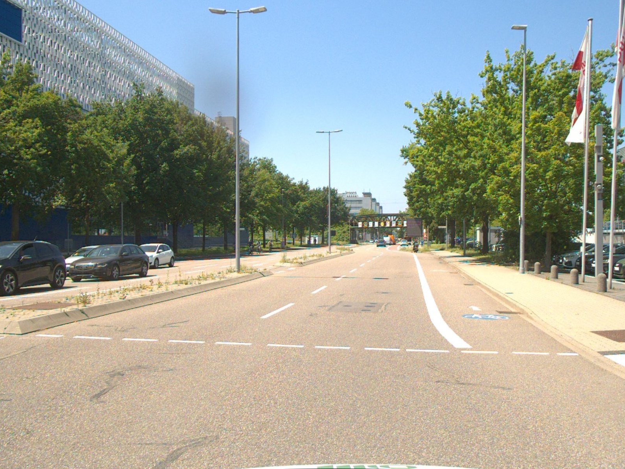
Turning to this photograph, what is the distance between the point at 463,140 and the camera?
40.8 meters

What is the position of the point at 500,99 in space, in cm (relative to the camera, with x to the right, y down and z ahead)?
(1133, -771, 3752)

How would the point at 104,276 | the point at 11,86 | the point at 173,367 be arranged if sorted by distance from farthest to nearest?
the point at 11,86, the point at 104,276, the point at 173,367

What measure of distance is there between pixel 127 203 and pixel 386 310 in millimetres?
45812

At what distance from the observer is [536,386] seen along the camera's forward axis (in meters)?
6.65

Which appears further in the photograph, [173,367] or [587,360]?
[587,360]

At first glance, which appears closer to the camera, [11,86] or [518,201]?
[518,201]

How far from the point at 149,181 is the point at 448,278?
39.6 metres

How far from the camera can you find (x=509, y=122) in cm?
3487

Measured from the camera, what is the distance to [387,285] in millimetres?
21930

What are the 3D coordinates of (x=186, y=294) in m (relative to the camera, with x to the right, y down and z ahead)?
(-3.29, 1.50, 16.66)

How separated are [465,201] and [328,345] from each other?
1389 inches

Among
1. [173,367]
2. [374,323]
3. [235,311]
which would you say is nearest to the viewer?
[173,367]

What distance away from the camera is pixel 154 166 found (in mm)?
60166

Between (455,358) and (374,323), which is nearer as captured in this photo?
(455,358)

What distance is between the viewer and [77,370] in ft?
24.0

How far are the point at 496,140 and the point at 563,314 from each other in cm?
2445

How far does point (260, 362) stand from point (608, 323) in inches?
279

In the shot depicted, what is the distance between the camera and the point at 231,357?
812cm

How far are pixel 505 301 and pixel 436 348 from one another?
8.42 m

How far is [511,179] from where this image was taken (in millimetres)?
28378

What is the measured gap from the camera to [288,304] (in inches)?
591

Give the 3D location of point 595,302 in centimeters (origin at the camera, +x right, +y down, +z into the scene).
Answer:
(661, 152, 1456)
